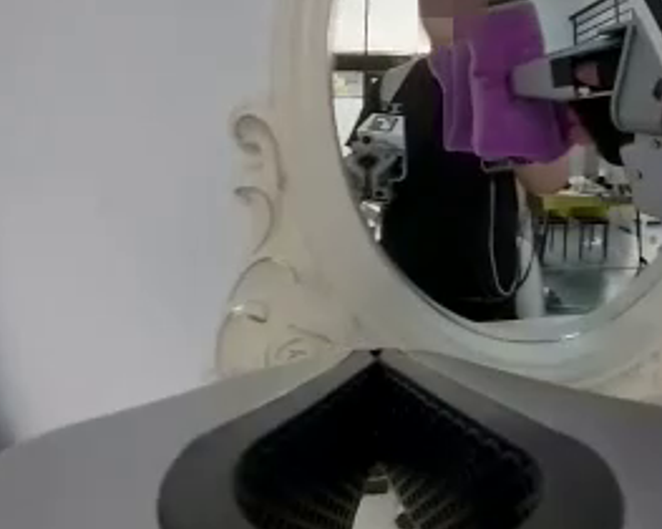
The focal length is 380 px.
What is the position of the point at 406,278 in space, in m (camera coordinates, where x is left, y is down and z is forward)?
(-0.073, 0.015, 0.370)

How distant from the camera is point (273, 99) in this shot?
29.9 centimetres

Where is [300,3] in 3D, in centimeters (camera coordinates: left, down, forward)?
(3.0, -21.4, 26.9)

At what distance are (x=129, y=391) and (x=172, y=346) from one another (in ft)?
0.336

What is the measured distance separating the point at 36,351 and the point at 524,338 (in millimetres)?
584

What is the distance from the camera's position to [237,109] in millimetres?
307

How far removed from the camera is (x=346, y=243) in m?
0.332

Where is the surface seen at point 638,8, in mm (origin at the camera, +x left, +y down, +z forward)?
(-144, -113, 117)

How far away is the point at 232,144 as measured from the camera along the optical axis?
317mm

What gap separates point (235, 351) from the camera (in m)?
0.378

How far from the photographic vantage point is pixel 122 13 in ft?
0.967

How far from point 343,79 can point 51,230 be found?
1.164ft

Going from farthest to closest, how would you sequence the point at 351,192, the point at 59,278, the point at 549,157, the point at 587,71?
the point at 59,278, the point at 351,192, the point at 549,157, the point at 587,71

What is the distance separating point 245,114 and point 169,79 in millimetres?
84

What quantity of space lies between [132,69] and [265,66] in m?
0.136

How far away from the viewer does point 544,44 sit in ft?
0.742

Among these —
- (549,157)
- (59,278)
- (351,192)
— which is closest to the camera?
(549,157)

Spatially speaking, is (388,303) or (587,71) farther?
(388,303)

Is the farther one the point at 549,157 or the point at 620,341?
the point at 620,341

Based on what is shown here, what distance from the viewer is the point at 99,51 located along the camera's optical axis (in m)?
0.310

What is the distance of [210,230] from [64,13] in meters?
0.282

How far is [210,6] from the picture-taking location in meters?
0.281
